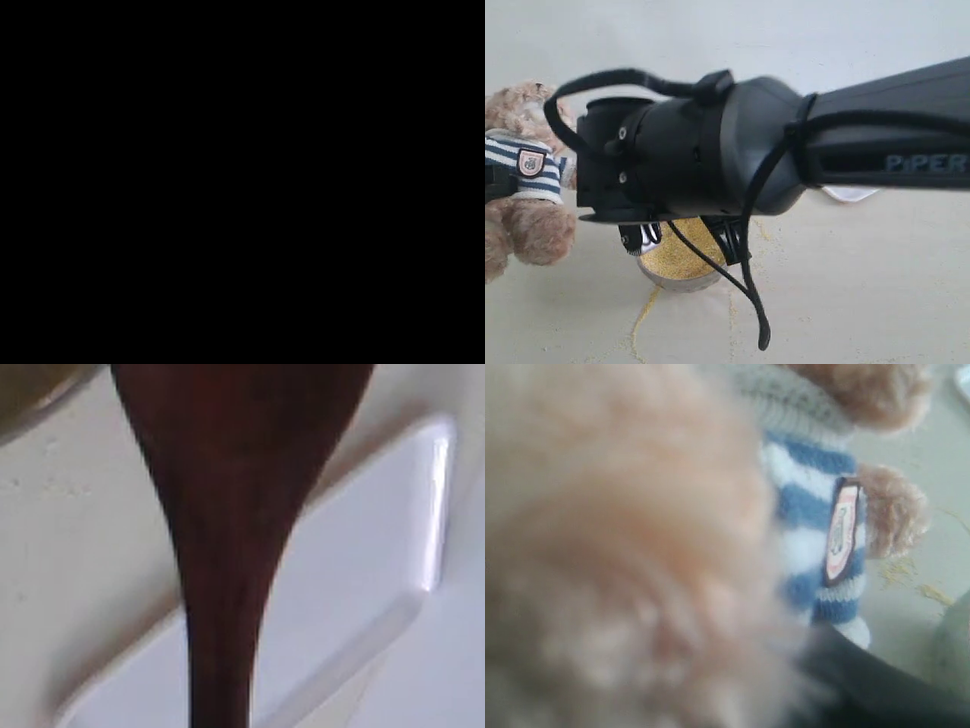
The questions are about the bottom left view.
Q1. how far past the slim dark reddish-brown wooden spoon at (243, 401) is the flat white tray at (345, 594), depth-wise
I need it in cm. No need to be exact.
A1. 40

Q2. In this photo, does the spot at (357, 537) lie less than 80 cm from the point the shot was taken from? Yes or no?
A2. yes

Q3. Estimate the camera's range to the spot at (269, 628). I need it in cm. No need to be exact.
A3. 46

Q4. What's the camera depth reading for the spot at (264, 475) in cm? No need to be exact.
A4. 11

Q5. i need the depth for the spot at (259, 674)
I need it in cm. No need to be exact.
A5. 48

